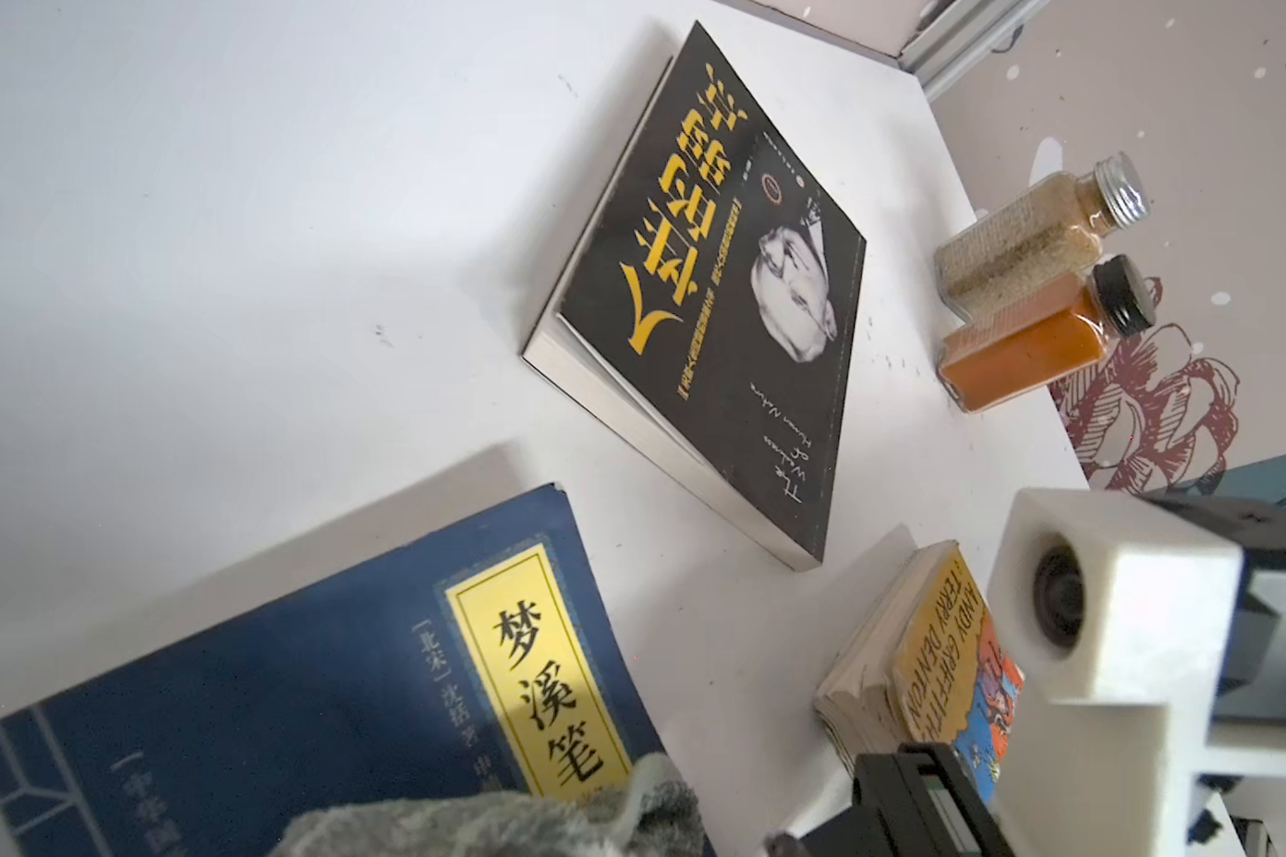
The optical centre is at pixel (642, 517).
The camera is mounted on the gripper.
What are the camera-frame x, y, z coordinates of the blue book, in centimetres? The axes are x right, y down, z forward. (-5.2, 3.8, 15.4)
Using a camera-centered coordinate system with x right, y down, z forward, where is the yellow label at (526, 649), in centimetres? (-3.2, 3.4, 16.9)
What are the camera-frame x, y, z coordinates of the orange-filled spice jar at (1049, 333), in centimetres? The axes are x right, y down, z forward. (23.6, -9.9, 36.1)
